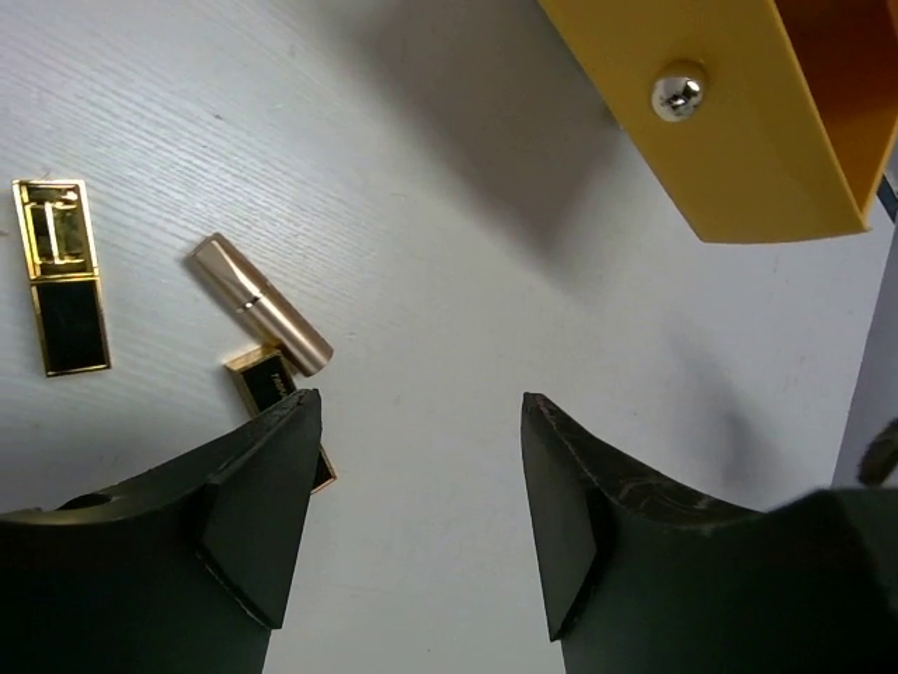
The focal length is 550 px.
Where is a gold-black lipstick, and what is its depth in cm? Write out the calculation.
Pixel: (59, 277)
Edge pixels: (47, 181), (79, 372)
Apparent size = √((79 - 47)² + (372 - 181)²) = 194 px
True size ≈ 7.3 cm
Distance = focal length × true size / apparent size = 550 × 7.3 / 194 = 20.7 cm
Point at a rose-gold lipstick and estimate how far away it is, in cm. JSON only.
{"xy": [263, 306], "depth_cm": 25.5}
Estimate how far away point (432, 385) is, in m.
0.333
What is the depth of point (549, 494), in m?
0.112
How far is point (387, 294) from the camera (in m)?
0.311
